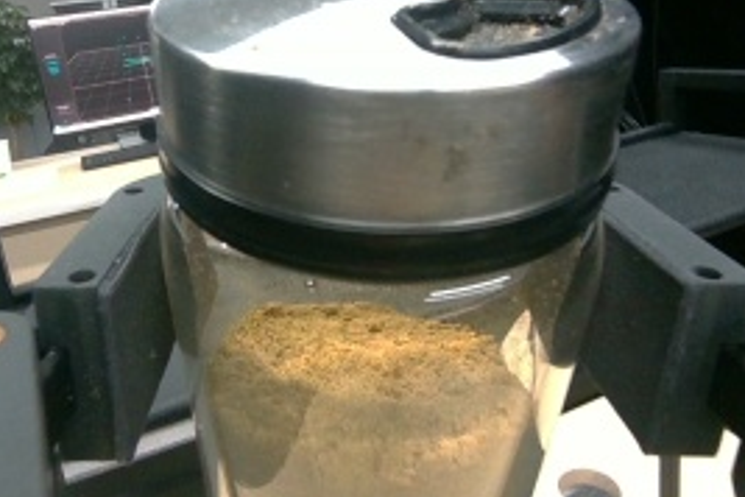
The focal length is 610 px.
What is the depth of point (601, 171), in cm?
6.1
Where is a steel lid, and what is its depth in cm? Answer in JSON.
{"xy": [394, 79], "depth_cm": 5.0}
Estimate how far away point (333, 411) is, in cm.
6.3
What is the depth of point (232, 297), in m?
0.06
